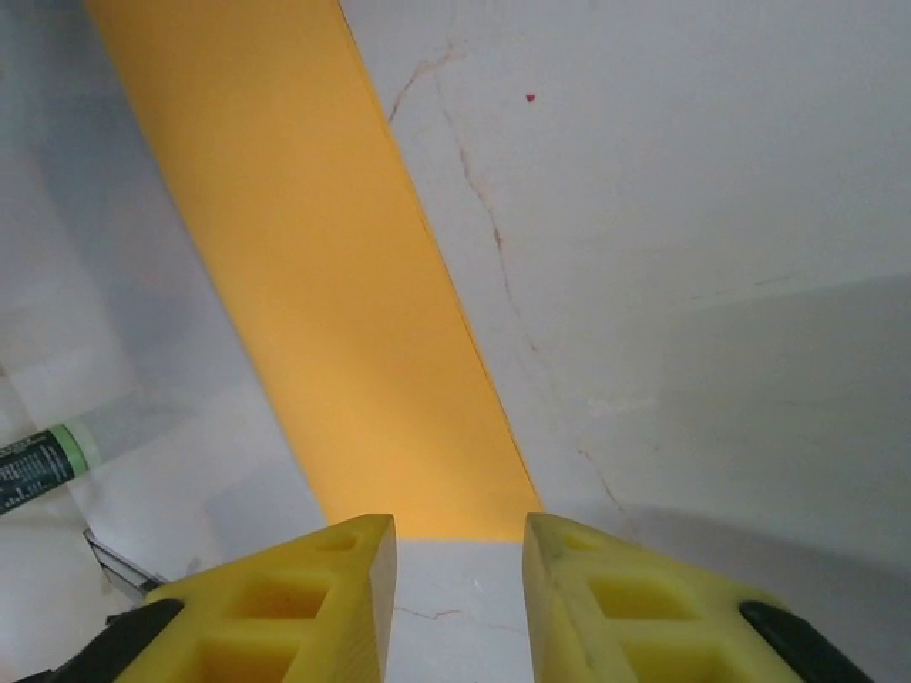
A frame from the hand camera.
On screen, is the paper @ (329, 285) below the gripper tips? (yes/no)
no

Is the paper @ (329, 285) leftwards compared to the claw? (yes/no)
yes

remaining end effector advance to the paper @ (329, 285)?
7.2 cm

